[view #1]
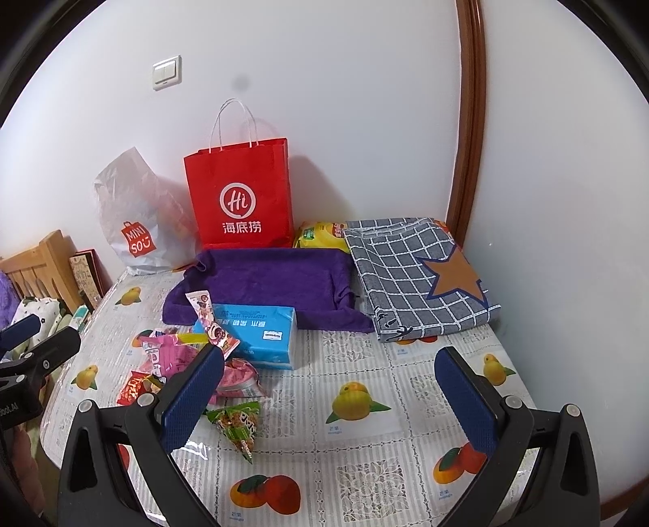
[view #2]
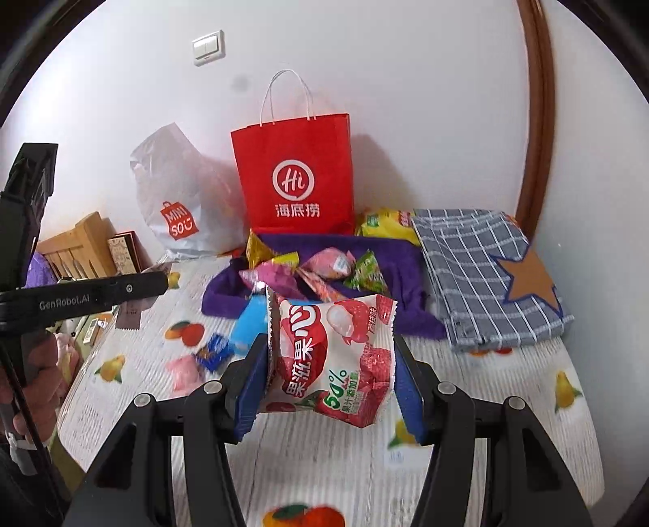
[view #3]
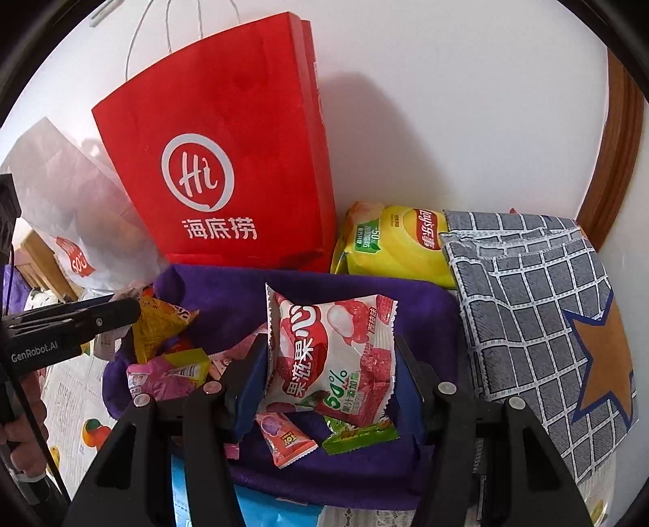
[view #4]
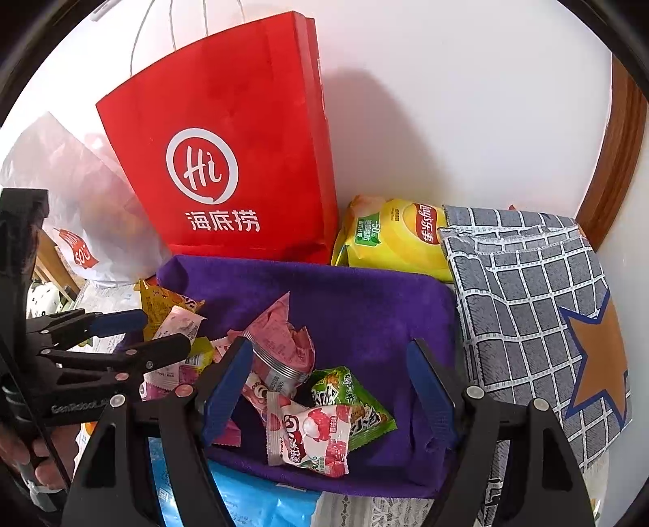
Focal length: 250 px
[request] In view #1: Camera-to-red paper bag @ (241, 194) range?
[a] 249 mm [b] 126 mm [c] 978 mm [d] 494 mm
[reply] [d] 494 mm
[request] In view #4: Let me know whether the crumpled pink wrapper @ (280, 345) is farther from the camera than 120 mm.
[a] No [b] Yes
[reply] [b] Yes
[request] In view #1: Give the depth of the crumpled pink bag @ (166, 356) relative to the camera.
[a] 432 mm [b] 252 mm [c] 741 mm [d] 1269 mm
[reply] [b] 252 mm
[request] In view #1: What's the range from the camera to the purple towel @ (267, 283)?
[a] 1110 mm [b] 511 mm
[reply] [b] 511 mm
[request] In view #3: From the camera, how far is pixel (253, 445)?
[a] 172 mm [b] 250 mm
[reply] [a] 172 mm
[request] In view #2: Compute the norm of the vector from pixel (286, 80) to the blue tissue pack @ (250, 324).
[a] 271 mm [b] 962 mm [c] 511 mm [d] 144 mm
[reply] [c] 511 mm
